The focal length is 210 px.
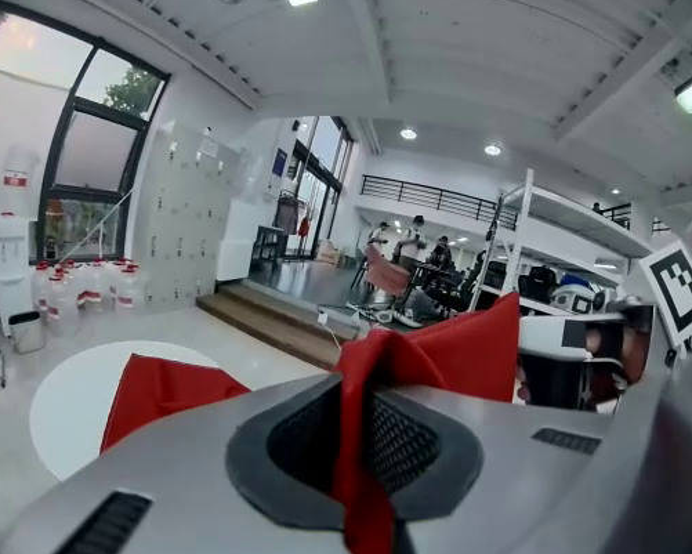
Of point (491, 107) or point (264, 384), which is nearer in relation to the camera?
point (264, 384)

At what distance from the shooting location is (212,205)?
6.335ft

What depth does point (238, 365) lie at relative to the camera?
1.416 meters

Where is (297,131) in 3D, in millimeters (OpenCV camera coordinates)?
(-916, -2775, 3440)

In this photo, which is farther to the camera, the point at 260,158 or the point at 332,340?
the point at 260,158

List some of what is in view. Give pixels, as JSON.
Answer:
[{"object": "tablecloth", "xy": [462, 346]}, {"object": "table", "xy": [60, 401]}]

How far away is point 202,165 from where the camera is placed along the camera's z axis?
1.660 metres

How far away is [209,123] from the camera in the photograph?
74.42 inches

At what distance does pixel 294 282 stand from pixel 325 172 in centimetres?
367.8

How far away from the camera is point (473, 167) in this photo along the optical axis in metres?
5.790

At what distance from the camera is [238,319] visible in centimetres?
190.1

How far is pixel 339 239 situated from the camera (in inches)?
255.94

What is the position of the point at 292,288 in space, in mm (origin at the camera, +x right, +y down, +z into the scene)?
(-749, 155, 2836)

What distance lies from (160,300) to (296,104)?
279.4 centimetres

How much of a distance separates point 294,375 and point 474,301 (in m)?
1.764

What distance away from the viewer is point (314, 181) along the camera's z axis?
5090 millimetres

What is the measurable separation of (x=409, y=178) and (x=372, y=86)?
5.166 metres

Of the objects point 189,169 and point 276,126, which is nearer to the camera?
point 189,169
